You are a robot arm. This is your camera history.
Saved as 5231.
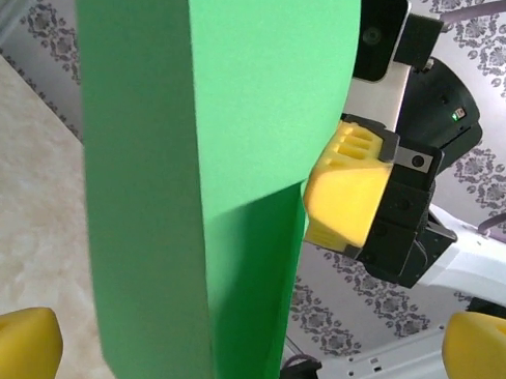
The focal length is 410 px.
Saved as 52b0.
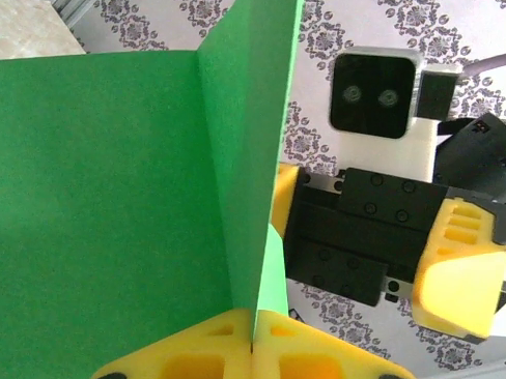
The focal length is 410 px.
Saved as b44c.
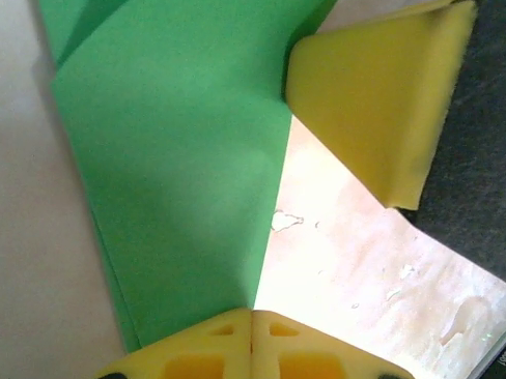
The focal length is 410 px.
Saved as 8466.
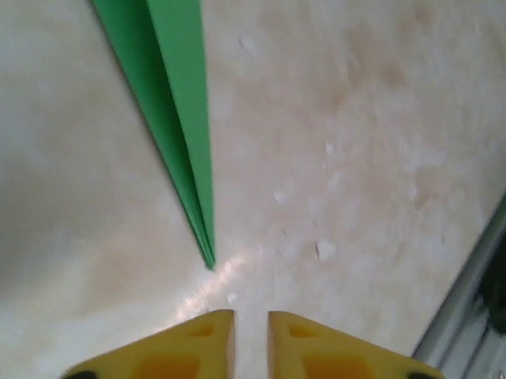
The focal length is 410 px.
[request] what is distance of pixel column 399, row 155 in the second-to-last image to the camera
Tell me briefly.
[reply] Depth: 2.6 inches.
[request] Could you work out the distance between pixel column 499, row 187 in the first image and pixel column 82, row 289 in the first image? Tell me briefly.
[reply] Around 26.3 inches, point to point.
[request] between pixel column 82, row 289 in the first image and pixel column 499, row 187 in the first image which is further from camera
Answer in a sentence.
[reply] That's pixel column 499, row 187 in the first image.
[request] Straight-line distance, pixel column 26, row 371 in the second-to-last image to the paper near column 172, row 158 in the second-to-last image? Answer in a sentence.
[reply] The distance is about 1.8 inches.
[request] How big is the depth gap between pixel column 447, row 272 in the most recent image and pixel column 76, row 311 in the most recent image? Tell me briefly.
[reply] By about 5.8 inches.
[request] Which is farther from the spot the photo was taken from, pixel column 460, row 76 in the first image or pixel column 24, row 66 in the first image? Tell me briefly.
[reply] pixel column 24, row 66 in the first image
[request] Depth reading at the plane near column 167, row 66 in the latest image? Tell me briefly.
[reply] 6.1 inches or so.
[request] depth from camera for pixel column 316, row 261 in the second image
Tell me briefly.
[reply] Estimated at 8.7 inches.
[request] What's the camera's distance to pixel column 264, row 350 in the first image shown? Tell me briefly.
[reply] Maybe 4.5 inches.
